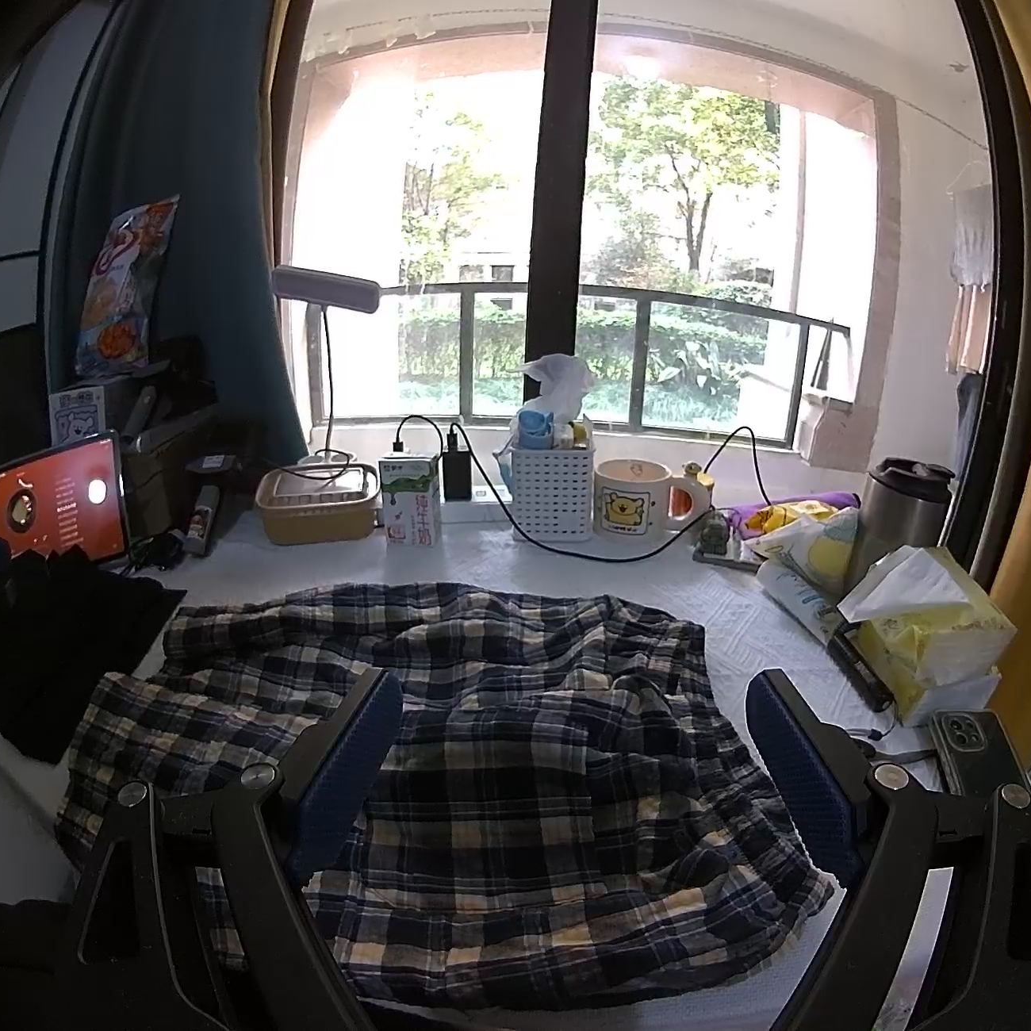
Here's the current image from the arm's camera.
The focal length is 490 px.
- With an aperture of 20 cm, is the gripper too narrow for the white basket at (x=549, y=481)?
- No
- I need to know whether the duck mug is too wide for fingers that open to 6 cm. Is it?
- Yes
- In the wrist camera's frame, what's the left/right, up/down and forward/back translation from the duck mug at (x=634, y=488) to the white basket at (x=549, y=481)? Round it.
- Left by 10 cm / up by 1 cm / back by 1 cm
